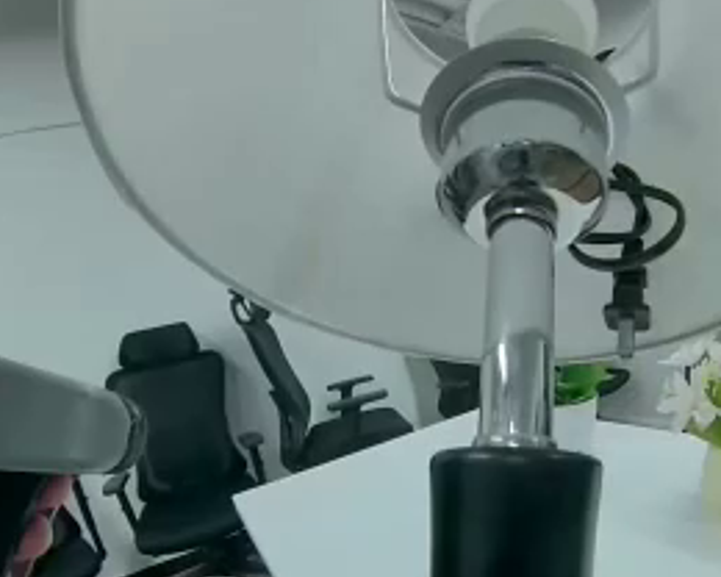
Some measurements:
the point at (142, 536) camera range: 1.33 m
the point at (567, 373) vs the point at (309, 406) farther: the point at (309, 406)
depth at the point at (253, 420): 2.04 m
depth order the point at (653, 370) vs the point at (461, 303) - farther: the point at (653, 370)
